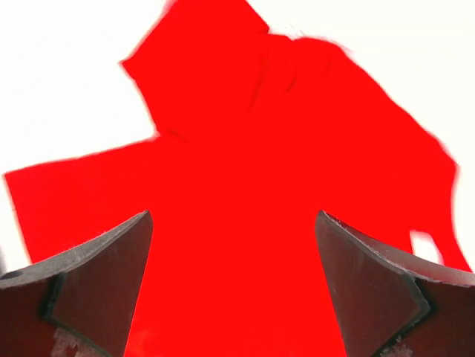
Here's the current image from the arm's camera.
Q1. In this wrist-cam shot, is the red cloth at 279,132 on the left or the right side of the fingers?
A1. right

Q2. Along the approach vector, what's the offset from the TCP to the red cloth at 279,132 (meters)?
A2. 0.16

